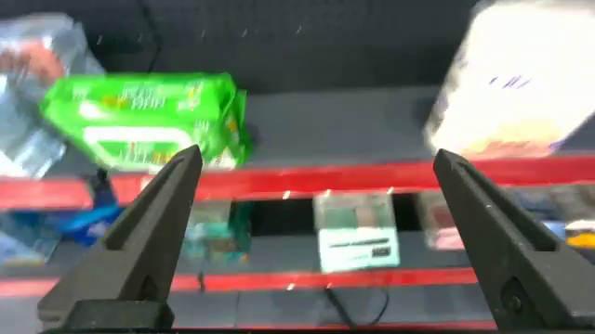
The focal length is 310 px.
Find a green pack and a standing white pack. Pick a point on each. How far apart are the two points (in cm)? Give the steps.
Green pack: pixel (139, 117), depth ~ 29.8 cm
Standing white pack: pixel (516, 88), depth ~ 28.2 cm
Difference across the image ~ 35.8 cm
Depth difference = 29.8 - 28.2 = 1.6 cm
Distance = sqrt(difference across the image**2 + depth difference**2) = sqrt(35.8**2 + 1.6**2) = 35.8 cm
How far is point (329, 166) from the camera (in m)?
0.382
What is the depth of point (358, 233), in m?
0.690
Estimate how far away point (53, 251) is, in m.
0.729
